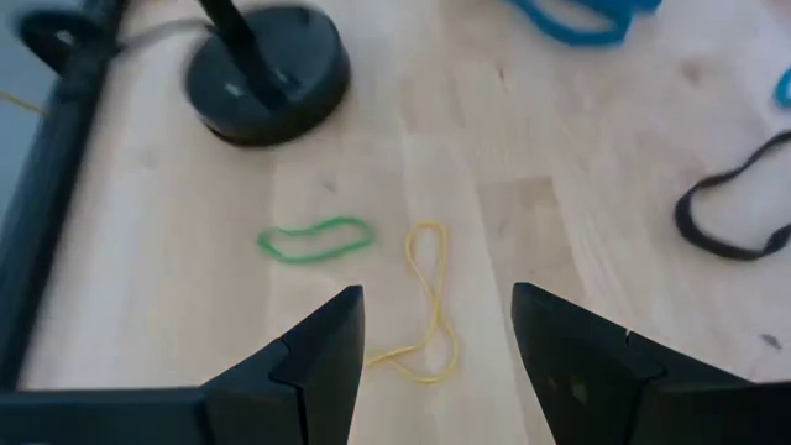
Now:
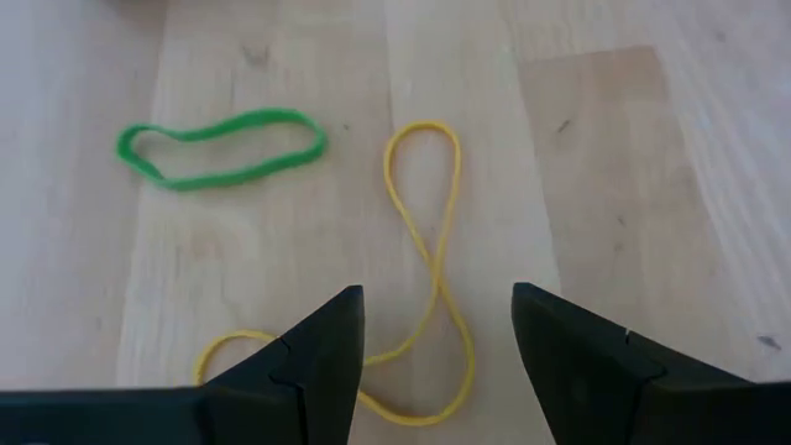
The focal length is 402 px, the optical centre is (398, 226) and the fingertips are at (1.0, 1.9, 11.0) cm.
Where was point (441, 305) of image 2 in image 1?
[440, 324]
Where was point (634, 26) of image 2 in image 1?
[540, 163]
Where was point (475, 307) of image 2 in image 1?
[458, 325]
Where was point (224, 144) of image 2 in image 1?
[316, 236]
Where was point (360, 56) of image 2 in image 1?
[388, 184]
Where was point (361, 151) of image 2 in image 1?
[392, 240]
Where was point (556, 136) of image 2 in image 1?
[498, 232]
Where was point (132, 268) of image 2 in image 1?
[269, 310]
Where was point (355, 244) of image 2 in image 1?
[392, 292]
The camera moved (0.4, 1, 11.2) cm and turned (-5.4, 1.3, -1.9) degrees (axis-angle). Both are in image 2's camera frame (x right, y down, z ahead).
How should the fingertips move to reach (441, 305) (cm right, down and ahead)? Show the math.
Match in image 1: (440, 324)
Lens distortion: small, but there's too little parallax to triangulate reliably
Depth ≈ 11.9 cm
Right of the camera = (x - centre x) × depth / focal length = (441 - 398) × 11.9 / 402 = 1.3 cm
Down from the camera = (y - centre y) × depth / focal length = (305 - 226) × 11.9 / 402 = 2.3 cm
From the fingertips = (right, down, depth) - fingertips = (1.3, 2.3, 11.9) - (1.0, 1.9, 11.0) = (0.3, 0.4, 0.9) cm
Between the fingers? maybe
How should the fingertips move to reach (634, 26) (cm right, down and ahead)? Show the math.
Match in image 1: (540, 163)
Lens distortion: small
With the camera's turn undone = (540, 163) rotated by (5.4, -1.3, 1.9) degrees = (535, 129)
Parallax in y = 129 - 26 = 103 px
Pixels from centre = 129 - 226 = -97 px
Depth = (focal length × move down - pixels from centre × move ahead) / parallax = (402 × 1 - (-97) × 11.2) / 103 = (402 - (-1086.4)) / 103 = 1488.4 / 103 = 14.5 cm
Right of the camera = (x - centre x) × depth / focal length = (634 - 398) × 14.5 / 402 = 8.5 cm
Down from the camera = (y - centre y) × depth / focal length = (26 - 226) × 14.5 / 402 = -7.2 cm
From the fingertips = (right, down, depth) - fingertips = (8.5, -7.2, 14.5) - (1.0, 1.9, 11.0) = (7.5, -9.1, 3.5) cm
Between the fingers? no
